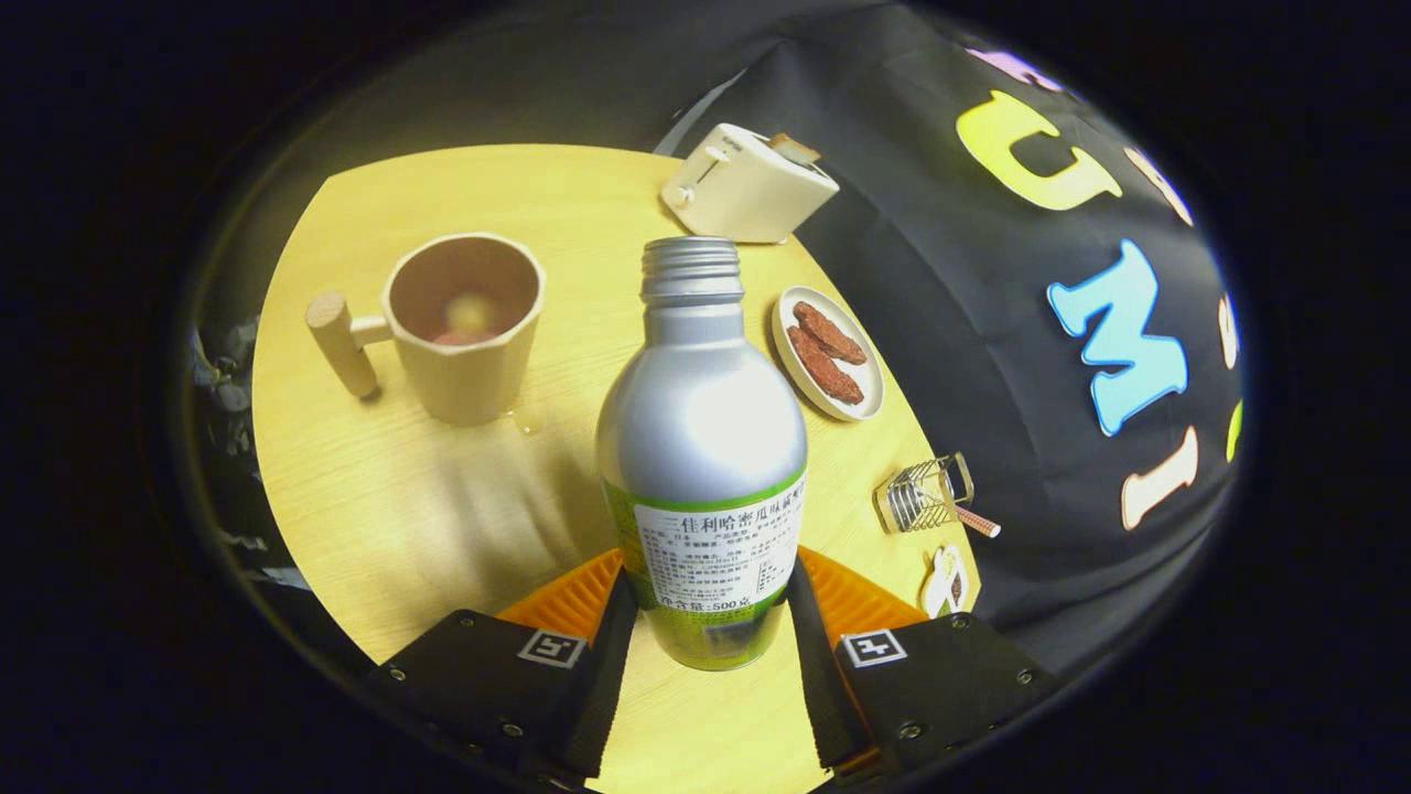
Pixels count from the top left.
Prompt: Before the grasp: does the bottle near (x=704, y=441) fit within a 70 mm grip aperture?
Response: Yep.

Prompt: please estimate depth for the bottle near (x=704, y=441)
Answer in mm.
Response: About 80 mm from the camera.

